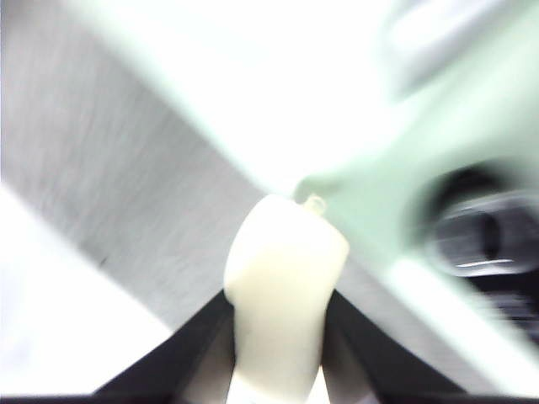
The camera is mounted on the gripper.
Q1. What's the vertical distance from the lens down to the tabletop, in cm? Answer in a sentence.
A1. The camera is at 21.9 centimeters.

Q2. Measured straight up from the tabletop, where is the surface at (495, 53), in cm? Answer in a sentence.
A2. It's 4.8 centimeters up.

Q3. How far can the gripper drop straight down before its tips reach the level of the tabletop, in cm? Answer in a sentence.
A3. I'd estimate 10.8 centimeters.

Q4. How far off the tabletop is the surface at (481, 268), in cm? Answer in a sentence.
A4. Its height is 6.7 centimeters.

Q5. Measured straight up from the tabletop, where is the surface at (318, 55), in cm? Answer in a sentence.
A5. Its height is 2.4 centimeters.

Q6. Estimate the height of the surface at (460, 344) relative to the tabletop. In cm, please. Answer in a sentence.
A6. It's 0.0 centimeters up.

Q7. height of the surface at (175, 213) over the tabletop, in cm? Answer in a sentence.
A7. It's 0.0 centimeters up.

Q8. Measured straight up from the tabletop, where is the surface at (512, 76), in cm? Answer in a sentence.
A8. Its height is 5.0 centimeters.

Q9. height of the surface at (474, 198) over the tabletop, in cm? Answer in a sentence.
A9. Its height is 6.3 centimeters.

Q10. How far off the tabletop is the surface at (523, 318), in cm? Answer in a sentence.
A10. It's 5.2 centimeters up.

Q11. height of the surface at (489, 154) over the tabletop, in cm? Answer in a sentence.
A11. Its height is 4.6 centimeters.

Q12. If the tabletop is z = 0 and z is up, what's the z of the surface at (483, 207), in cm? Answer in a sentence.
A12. It's 6.9 centimeters up.

